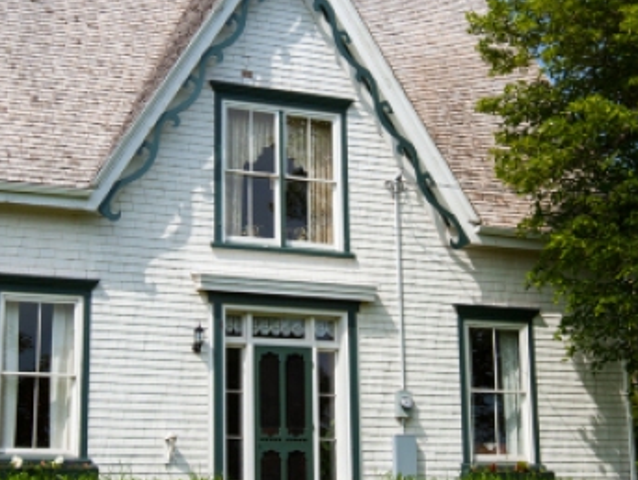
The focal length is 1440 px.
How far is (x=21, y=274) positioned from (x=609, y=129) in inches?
301

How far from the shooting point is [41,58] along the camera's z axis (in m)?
20.0

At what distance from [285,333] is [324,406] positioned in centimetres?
111

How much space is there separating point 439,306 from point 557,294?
1687 mm

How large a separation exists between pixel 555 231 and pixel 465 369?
2594 millimetres

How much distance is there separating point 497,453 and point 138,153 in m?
6.65

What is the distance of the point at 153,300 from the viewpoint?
60.9 feet

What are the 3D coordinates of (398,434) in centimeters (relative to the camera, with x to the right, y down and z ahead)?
(108, 263, 1959)

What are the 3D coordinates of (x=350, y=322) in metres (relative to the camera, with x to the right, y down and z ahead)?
(0.43, 1.13, 19.66)

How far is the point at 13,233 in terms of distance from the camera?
17945 millimetres

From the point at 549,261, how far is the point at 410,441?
3207 mm

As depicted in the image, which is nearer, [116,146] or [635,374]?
[116,146]

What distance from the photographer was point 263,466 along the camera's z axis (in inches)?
744

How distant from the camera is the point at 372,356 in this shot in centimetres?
1973

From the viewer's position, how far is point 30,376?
17.8 meters

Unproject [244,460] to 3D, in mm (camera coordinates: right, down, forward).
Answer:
(-966, 2857, 18748)

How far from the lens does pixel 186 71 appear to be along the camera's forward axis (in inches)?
733

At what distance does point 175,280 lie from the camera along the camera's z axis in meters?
18.8

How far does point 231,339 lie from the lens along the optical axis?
1912 cm

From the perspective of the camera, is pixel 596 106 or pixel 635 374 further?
pixel 635 374
